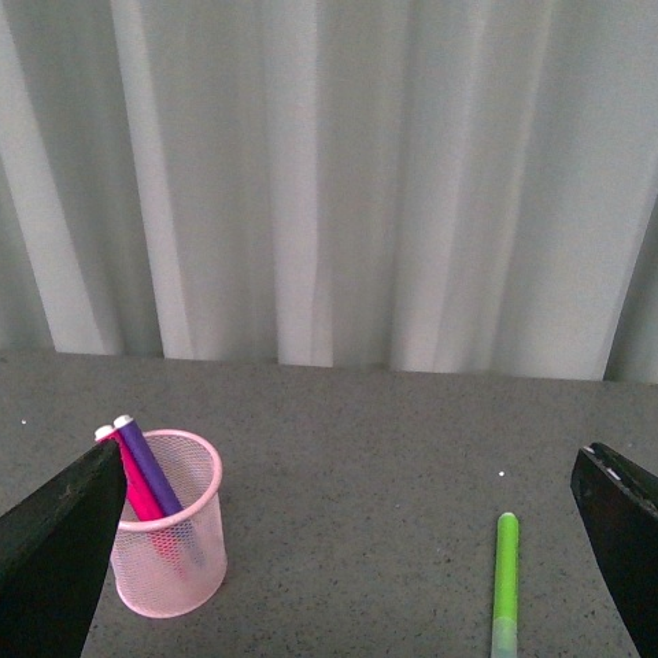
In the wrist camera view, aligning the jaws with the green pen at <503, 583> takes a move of 137 mm to the right and 270 mm down.
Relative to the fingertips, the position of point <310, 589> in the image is lower.
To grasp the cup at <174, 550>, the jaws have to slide left.
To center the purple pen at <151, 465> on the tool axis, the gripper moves 105 mm to the left and 190 mm down.
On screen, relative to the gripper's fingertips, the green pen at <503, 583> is lower.
